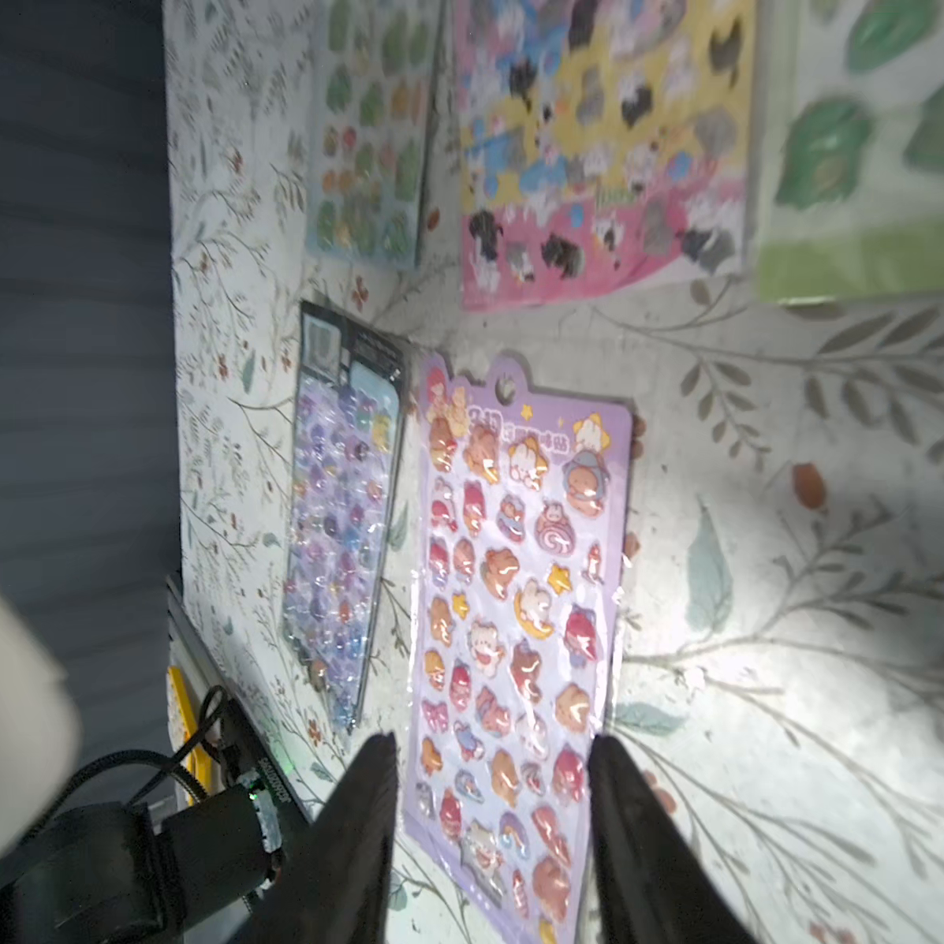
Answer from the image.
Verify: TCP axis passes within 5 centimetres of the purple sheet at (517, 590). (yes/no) yes
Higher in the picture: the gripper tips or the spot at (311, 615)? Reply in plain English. In the picture, the spot at (311, 615) appears higher than the gripper tips.
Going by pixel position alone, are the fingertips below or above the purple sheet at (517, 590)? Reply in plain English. The fingertips appear below the purple sheet at (517, 590) in the photo.
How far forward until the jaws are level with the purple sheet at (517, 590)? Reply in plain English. Roughly 8.1 centimetres.
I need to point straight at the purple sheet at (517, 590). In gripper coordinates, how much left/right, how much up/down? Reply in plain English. It's 0.6 centimetres right and 2.8 centimetres down in the gripper's frame.
